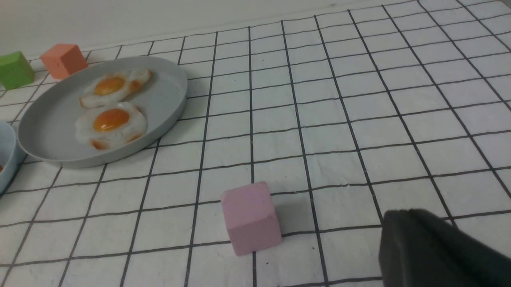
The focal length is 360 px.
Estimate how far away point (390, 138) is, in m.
0.329
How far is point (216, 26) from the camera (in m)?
0.552
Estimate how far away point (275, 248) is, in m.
0.264
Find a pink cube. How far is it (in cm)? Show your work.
Location: (251, 217)
Edges: (241, 186), (259, 250)
Size in pixels = sqrt((259 - 241)^2 + (250 - 186)^2) = 66 px
True size ≈ 4.8 cm
Depth = focal length * true size / size in pixels = 360 * 4.8 / 66 = 26.2 cm
